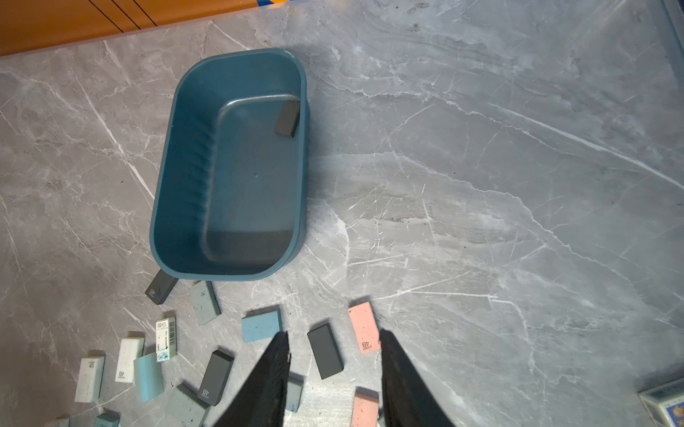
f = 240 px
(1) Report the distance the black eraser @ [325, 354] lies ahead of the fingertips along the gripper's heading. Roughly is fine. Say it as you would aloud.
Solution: ten centimetres
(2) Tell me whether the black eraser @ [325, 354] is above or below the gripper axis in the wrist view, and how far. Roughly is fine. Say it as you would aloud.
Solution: fifteen centimetres down
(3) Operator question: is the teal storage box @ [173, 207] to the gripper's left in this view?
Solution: yes
